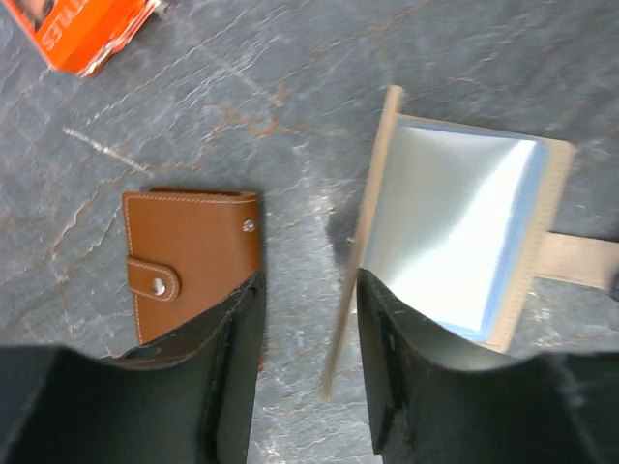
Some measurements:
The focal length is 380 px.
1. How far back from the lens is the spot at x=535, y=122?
roughly 6.5 inches
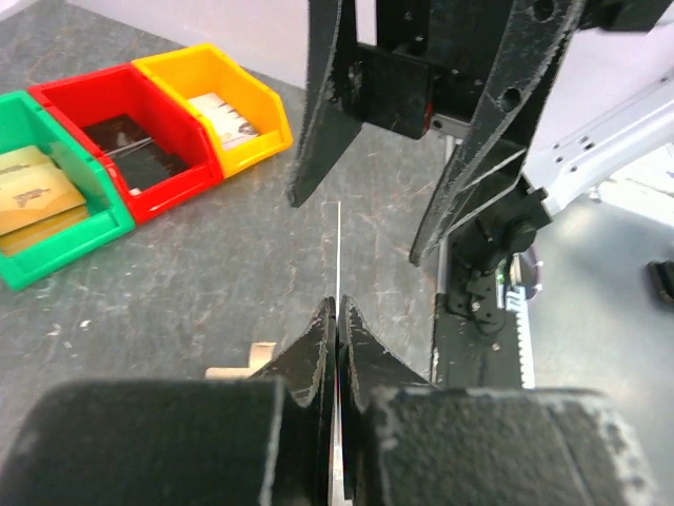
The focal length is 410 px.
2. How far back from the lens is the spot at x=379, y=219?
roughly 22.7 inches
